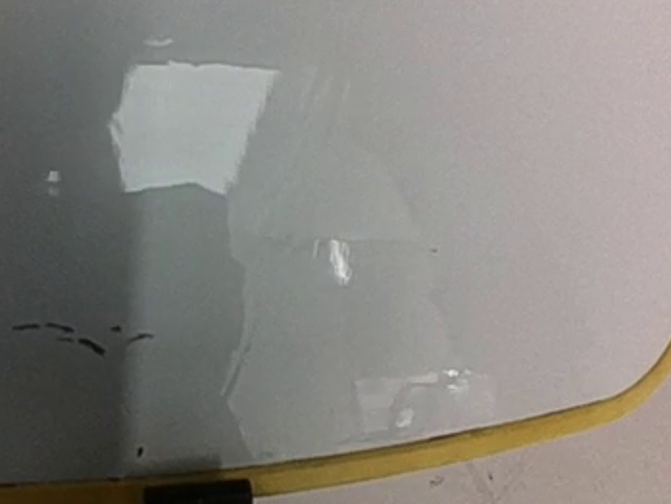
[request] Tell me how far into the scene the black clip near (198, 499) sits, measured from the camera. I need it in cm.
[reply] 8.7cm.
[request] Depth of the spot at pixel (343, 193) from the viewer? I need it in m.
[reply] 0.091m.
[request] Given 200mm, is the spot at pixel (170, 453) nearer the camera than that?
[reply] Yes.
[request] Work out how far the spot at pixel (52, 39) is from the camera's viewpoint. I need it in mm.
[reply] 66mm.
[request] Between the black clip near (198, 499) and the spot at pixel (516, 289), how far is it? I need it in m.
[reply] 0.061m.
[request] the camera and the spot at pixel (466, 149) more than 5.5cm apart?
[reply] Yes.
